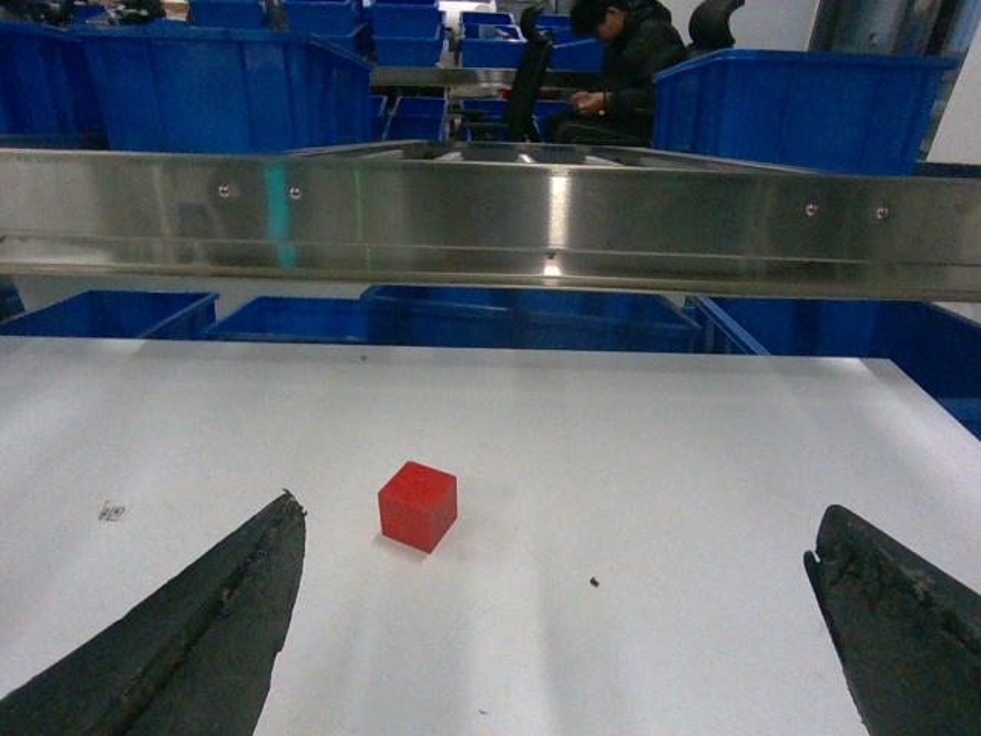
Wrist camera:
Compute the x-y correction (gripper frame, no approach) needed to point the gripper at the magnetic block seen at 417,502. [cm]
left 6.2, down 16.8

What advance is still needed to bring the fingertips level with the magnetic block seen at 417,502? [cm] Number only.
19.6

